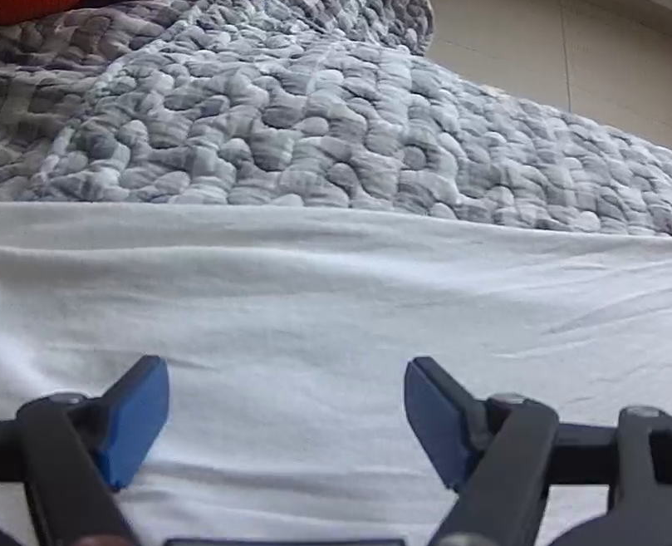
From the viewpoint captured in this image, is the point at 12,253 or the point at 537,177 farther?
the point at 537,177

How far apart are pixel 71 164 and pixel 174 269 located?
80 millimetres

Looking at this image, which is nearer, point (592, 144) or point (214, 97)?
point (214, 97)

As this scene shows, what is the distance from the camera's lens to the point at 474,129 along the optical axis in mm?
312

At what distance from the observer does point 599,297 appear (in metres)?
0.234

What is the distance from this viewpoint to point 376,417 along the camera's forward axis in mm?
179

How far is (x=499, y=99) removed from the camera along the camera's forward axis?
0.355 m

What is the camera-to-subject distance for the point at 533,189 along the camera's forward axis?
0.937 ft

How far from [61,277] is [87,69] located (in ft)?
0.571

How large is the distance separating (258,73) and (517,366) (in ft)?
0.596

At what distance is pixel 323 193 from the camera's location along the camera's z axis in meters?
0.245

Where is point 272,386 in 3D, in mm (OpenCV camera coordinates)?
(-18, 33, 178)

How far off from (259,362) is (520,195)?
16.2 cm

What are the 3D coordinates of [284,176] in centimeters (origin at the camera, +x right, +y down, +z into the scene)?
(-2.1, -3.9, 24.7)

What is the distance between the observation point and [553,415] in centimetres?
9.6

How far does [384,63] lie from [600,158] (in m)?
0.134

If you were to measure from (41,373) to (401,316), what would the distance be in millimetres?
115

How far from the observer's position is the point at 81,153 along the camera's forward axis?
240 mm

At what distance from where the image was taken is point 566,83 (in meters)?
1.323

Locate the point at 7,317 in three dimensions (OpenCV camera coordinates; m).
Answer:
(-0.100, 0.015, 0.172)

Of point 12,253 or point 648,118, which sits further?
point 648,118

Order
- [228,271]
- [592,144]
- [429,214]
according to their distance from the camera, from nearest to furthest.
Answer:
[228,271] → [429,214] → [592,144]

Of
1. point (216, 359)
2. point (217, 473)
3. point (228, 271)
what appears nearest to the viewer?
point (217, 473)
